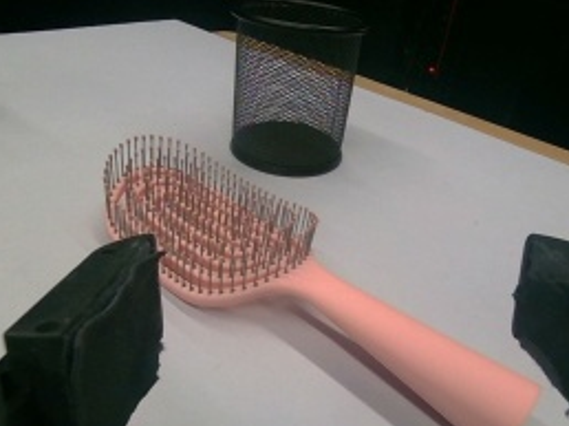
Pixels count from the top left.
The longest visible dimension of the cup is 122 mm.
